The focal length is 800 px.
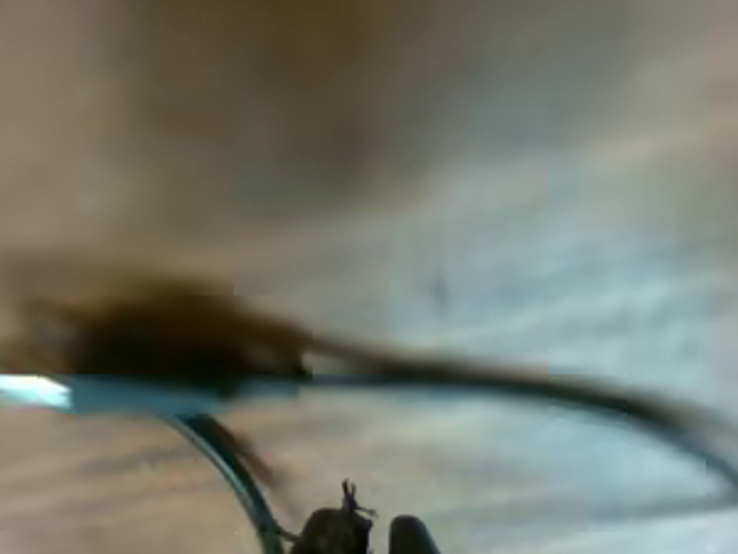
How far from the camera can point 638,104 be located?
0.104 m

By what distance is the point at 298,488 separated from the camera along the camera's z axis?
0.149 meters

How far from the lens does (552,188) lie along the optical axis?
111mm

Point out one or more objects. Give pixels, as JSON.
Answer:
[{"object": "thin cable", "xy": [249, 486]}]

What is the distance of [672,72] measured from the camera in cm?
10.1

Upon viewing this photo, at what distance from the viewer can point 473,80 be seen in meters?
0.103

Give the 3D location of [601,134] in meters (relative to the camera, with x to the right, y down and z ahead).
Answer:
(0.031, -0.019, 0.106)

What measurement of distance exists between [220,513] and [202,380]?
3.4 cm

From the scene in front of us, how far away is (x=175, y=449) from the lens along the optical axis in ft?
0.476

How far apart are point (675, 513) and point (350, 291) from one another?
0.250ft

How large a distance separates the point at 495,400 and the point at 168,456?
0.198 feet

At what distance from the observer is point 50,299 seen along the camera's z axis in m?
0.128

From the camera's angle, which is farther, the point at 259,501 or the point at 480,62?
the point at 259,501

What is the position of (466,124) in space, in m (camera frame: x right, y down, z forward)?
(0.013, -0.020, 0.107)

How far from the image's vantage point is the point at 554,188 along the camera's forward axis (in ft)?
0.365

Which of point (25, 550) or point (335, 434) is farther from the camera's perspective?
point (25, 550)

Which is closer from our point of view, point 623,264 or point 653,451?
point 623,264

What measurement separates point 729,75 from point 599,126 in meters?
0.017
